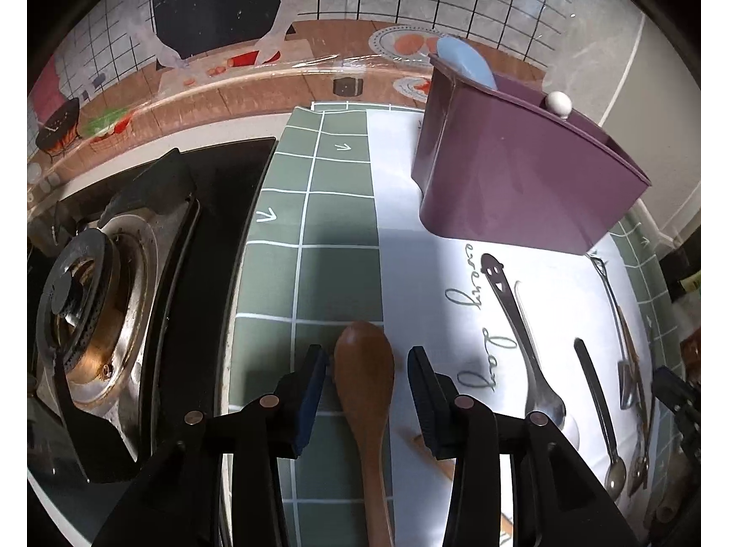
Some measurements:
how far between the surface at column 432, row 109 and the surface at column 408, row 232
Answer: 8.5 centimetres
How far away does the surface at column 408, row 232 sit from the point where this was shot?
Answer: 17.0 centimetres
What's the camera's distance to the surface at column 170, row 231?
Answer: 14.3 centimetres
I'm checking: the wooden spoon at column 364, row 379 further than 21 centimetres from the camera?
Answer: No
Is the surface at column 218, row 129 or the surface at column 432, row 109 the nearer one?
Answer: The surface at column 432, row 109
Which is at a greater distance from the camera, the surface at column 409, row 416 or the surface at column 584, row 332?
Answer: The surface at column 584, row 332
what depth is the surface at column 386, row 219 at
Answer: 17.3 centimetres
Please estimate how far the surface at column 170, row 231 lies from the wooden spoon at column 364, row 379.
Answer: 16.3 centimetres
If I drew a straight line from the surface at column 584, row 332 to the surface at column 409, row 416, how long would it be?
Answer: 15.4 centimetres
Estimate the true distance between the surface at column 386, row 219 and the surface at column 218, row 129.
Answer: 23.7 centimetres
